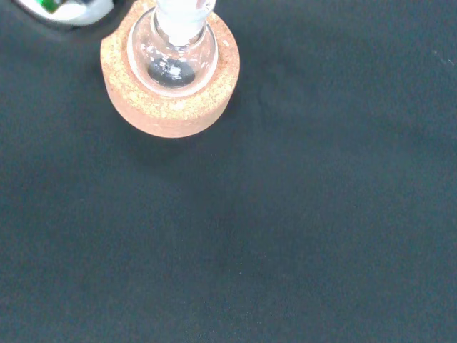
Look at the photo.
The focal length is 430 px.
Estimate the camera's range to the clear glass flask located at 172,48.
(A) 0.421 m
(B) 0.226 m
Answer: B
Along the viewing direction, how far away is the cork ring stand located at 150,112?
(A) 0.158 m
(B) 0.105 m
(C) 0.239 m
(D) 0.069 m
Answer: C
